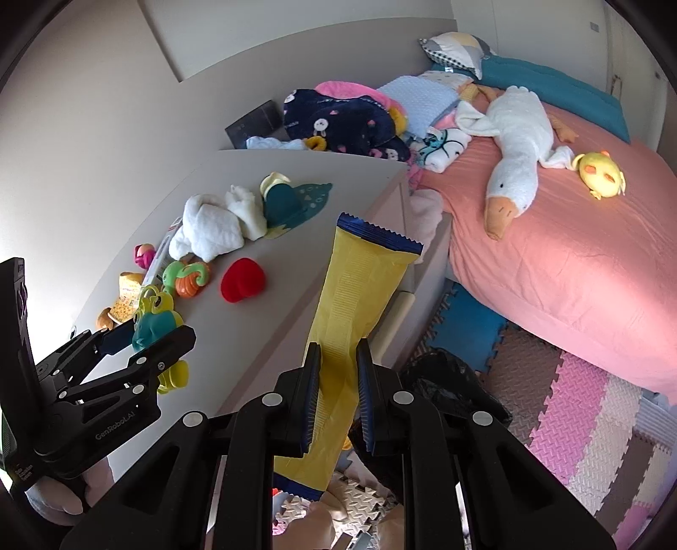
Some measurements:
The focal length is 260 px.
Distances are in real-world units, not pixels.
Give me the direct distance from the point at (x=260, y=176) to the point at (x=488, y=213).
Answer: 521 mm
How far into the scene is the point at (x=533, y=312), counting from the camera?
Answer: 673 mm
From the camera, how far is the point at (x=436, y=225)?
Answer: 615 mm
Camera-to-point at (x=513, y=171) range?
Answer: 503 mm
Taking the point at (x=260, y=176) as the reference, how far behind it is the point at (x=488, y=213) in depth?
Answer: 163 mm
does the point at (x=334, y=486) sit closer to the lens than the point at (x=499, y=355) does
Reply YES or NO.
Answer: YES
